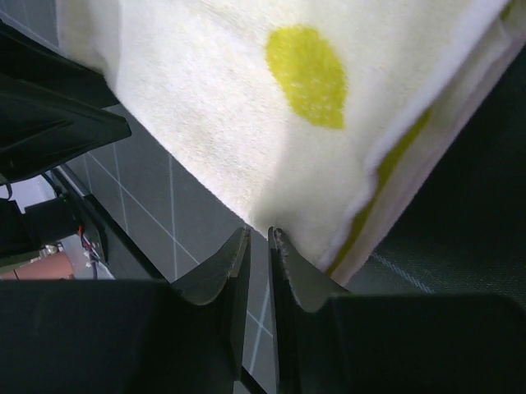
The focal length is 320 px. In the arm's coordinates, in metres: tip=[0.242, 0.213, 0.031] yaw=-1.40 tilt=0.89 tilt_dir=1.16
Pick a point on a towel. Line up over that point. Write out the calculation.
Towel: pixel (313, 111)
Going straight down, the gripper lands at: (261, 233)
Gap right in the image ≈ 0.022 m
Gap up in the image ≈ 0.059 m
Image right, in the arm's axes = (cos(yaw), sin(yaw)) = (cos(-1.40), sin(-1.40)) = (0.170, -0.985)
Image up, in the arm's axes = (-sin(yaw), cos(yaw)) = (0.985, 0.170)
Move = gap right · image right + gap up · image up = 0.022 · (0.170, -0.985) + 0.059 · (0.985, 0.170) = (0.062, -0.012) m
New position = tip + move = (0.242, 0.213) + (0.062, -0.012) = (0.304, 0.201) m
Length of the move = √(0.062² + (-0.012)²) = 0.063 m
Lined up to begin with (within 0.02 m)? 0.063 ≥ 0.02, so no
